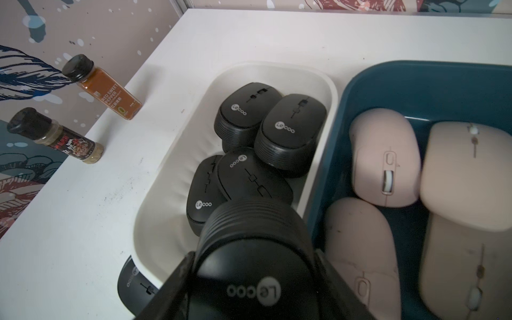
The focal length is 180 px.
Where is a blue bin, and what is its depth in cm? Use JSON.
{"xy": [434, 92], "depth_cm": 18.1}
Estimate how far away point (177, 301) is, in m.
0.06
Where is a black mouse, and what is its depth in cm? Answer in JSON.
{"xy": [285, 142], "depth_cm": 17.2}
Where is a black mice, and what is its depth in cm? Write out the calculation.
Location: (246, 107)
Opposite edges: (222, 148), (261, 83)
Apparent size = sqrt((261 - 222)^2 + (148 - 83)^2) = 76 px
Physical size: about 9.4 cm
Depth = focal length * physical size / apparent size = 180 * 9.4 / 76 = 22.3 cm
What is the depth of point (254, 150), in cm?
19.4
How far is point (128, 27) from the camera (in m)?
0.44
